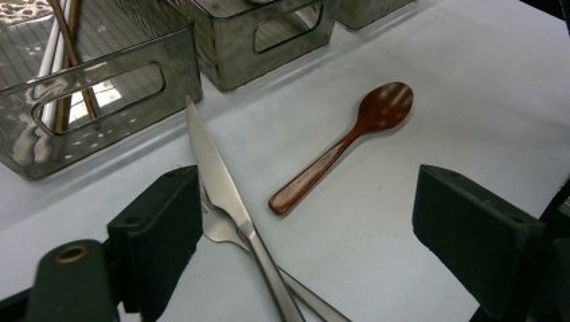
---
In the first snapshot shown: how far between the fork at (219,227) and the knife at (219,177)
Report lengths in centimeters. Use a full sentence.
Measured point to point, the fork at (219,227) and the knife at (219,177) are 3.6 cm apart.

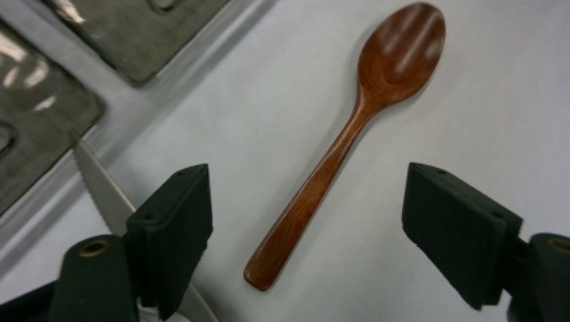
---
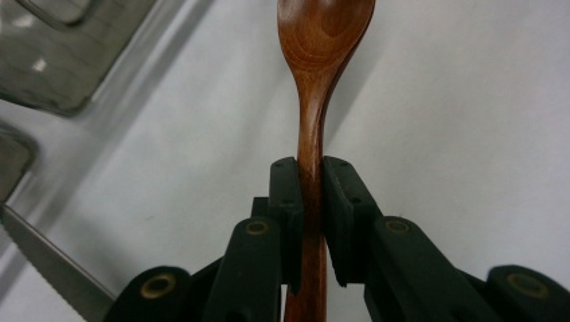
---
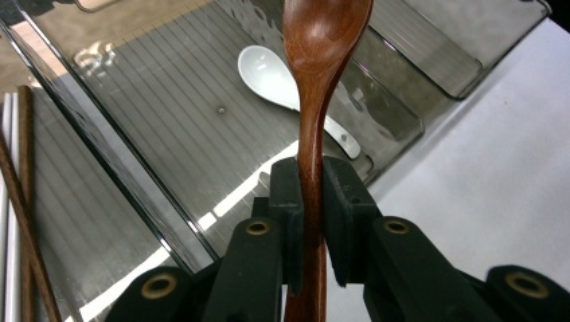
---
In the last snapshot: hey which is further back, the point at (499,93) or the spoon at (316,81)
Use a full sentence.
Of the point at (499,93) and the spoon at (316,81), the more remote from the camera is the point at (499,93).

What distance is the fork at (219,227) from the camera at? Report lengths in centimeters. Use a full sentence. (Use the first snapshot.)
The range from the camera to the fork at (219,227) is 20.8 cm.

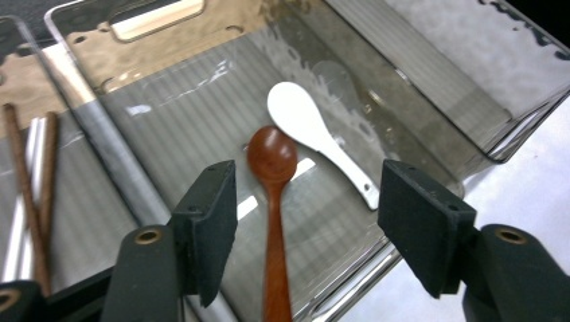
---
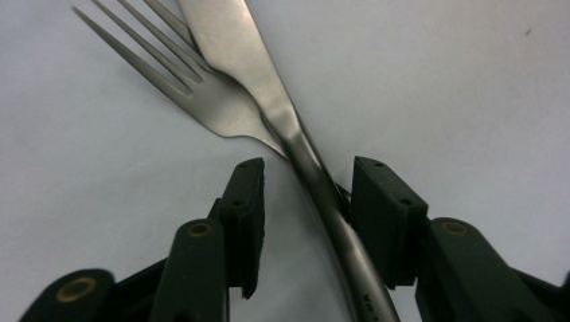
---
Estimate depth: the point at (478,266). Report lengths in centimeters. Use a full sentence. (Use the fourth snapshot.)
Along the camera's viewing axis, the point at (478,266) is 24.0 cm out.

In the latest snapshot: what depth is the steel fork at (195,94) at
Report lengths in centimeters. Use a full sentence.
The steel fork at (195,94) appears at a camera distance of 10.4 cm.

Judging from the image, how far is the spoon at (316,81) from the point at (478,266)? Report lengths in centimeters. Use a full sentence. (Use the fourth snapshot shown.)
Taking depth into account, the spoon at (316,81) and the point at (478,266) are 23.6 cm apart.

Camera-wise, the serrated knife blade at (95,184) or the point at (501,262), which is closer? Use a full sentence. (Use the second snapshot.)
The serrated knife blade at (95,184) and the point at (501,262) differ in depth, and the closer of them is the point at (501,262).

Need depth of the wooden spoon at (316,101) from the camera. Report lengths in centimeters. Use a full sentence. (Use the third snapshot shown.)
The distance between the lens and the wooden spoon at (316,101) is 9.3 cm.

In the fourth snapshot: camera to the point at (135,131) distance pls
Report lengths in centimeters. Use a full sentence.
The distance from the camera to the point at (135,131) is 24.1 cm.

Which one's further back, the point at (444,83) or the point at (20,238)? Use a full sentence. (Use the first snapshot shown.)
Comparing the point at (20,238) and the point at (444,83), the more distant object is the point at (444,83).

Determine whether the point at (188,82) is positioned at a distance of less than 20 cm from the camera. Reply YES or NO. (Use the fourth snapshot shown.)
NO

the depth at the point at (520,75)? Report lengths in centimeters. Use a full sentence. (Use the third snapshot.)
As far as I can tell, the point at (520,75) is 15.0 cm from the camera.

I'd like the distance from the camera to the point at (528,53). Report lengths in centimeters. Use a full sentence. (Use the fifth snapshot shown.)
The estimated depth of the point at (528,53) from the camera is 27.1 cm.

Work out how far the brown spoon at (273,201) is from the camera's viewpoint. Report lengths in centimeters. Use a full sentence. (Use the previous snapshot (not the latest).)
The brown spoon at (273,201) has a depth from the camera of 22.9 cm.

